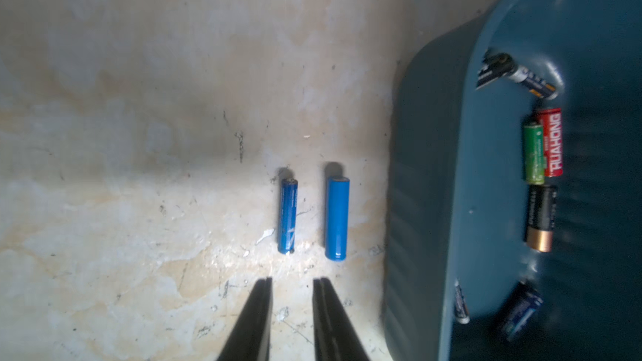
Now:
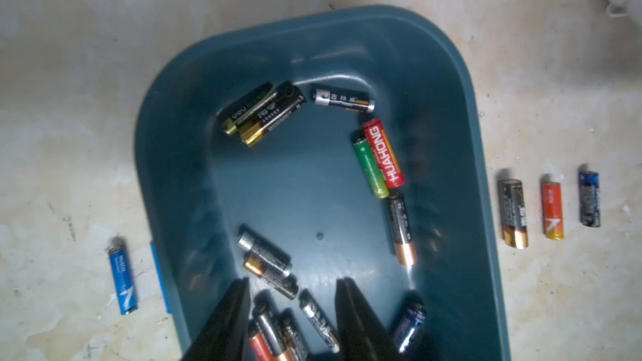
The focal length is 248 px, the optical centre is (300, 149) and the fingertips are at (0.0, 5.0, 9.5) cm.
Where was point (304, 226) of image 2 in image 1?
[462, 196]
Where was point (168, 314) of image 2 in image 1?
[325, 260]
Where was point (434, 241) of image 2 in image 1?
[570, 235]
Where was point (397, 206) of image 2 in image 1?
[552, 194]
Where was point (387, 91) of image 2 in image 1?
[574, 83]
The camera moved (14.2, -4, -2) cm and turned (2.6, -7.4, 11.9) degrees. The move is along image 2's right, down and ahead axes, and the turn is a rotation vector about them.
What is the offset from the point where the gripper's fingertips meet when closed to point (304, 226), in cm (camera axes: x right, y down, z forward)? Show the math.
In image 1: (462, 196)
Lens distortion: small
Without the rotation = (462, 196) rotated by (-2.6, 7.4, -11.9) degrees = (522, 171)
Parallax in x = 522 − 304 = 218 px
Pixels from centre = 522 − 300 = 222 px
Depth = (focal length × move right − pixels from centre × move ahead) ÷ parallax = (248 × 14.2 − 222 × (-2)) ÷ 218 = (3521.6 − (-444)) ÷ 218 = 3965.6 ÷ 218 = 18.2 cm
Right of the camera ≈ 0.3 cm
Down from the camera ≈ 5.3 cm
From the fingertips = (right, down, depth) − fingertips = (0.3, 5.3, 18.2) − (0.0, 5.0, 9.5) = (0.3, 0.3, 8.7) cm
Between the fingers? no
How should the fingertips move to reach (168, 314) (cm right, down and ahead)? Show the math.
In image 1: (325, 260)
Lens distortion: small
Without the rotation = (325, 260) rotated by (-2.6, 7.4, -11.9) degrees = (384, 266)
Parallax in x = 384 − 168 = 216 px
Pixels from centre = 384 − 300 = 84 px
Depth = (focal length × move right − pixels from centre × move ahead) ÷ parallax = (248 × 14.2 − 84 × (-2)) ÷ 216 = (3521.6 − (-168)) ÷ 216 = 3689.6 ÷ 216 = 17.1 cm
Right of the camera ≈ -9.1 cm
Down from the camera ≈ 10.7 cm
From the fingertips = (right, down, depth) − fingertips = (-9.1, 10.7, 17.1) − (0.0, 5.0, 9.5) = (-9.1, 5.7, 7.6) cm
Between the fingers? no
